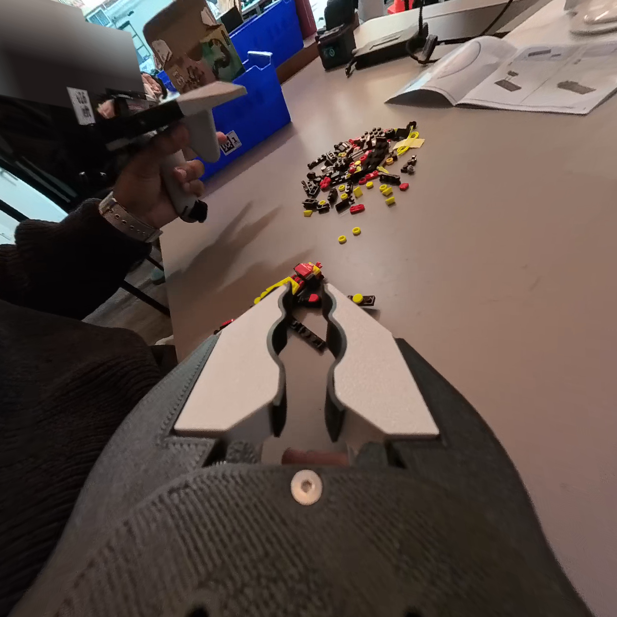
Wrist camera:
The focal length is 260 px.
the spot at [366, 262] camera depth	23.5 centimetres
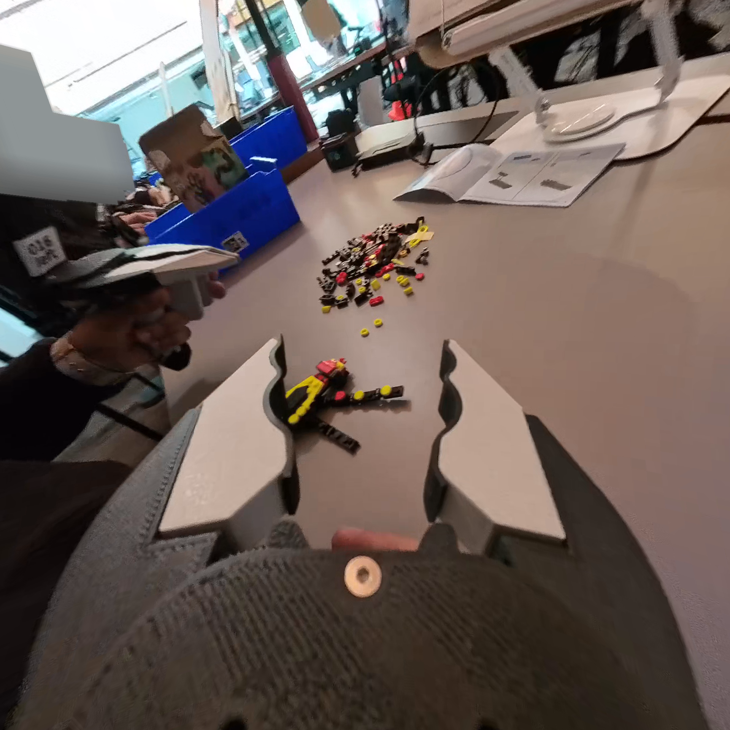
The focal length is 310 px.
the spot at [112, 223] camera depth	93.3 centimetres
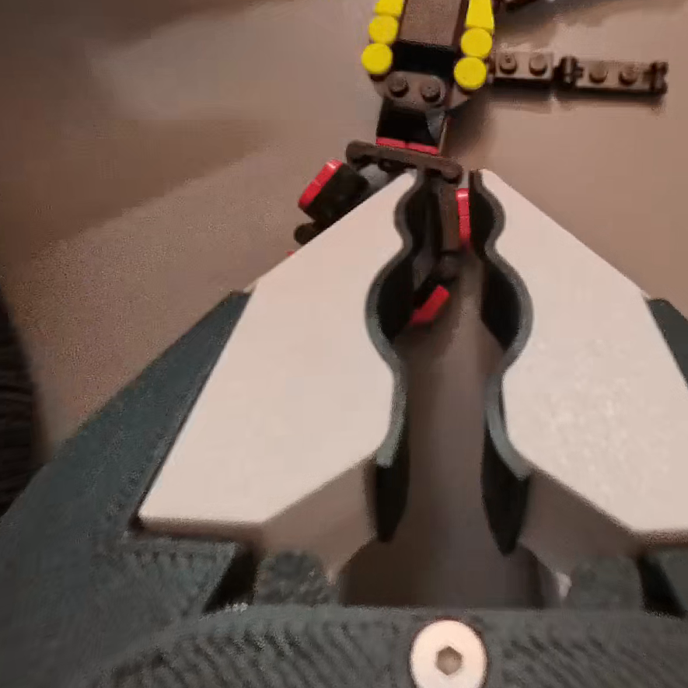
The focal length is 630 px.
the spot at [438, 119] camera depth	14.6 centimetres
